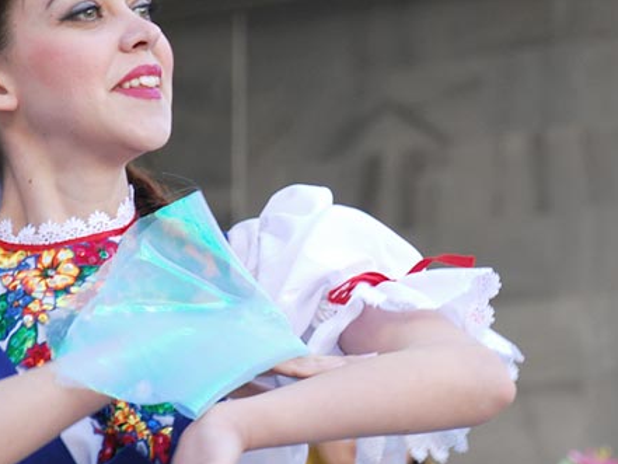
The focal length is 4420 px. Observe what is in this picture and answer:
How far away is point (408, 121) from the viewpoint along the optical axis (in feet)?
46.5

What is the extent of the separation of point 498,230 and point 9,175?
31.1 feet

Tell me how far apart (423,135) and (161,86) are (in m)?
9.88

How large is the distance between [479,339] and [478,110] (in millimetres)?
9994

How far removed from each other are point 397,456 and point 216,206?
10612mm

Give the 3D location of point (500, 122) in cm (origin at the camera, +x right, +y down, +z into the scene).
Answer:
(60, -34, 1384)

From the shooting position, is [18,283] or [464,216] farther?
[464,216]

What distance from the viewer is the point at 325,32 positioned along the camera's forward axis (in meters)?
14.5

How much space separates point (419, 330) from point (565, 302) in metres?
9.65

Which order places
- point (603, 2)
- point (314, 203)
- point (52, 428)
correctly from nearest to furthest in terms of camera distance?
point (52, 428), point (314, 203), point (603, 2)

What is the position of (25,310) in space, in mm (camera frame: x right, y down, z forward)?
(-266, 74, 4153)

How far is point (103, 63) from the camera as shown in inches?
165

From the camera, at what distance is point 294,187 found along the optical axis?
435 centimetres

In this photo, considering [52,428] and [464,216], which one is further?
[464,216]

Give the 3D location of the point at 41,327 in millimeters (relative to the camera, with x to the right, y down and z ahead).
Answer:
(-250, 89, 4117)

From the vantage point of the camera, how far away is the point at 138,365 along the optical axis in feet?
11.7

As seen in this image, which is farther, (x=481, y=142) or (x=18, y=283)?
(x=481, y=142)

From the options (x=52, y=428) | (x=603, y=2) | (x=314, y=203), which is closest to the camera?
(x=52, y=428)

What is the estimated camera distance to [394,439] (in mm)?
4176

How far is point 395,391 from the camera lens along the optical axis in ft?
12.2

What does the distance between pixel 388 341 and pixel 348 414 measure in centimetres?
28

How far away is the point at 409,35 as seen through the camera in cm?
1421

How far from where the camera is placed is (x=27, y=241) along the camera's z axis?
14.2 ft
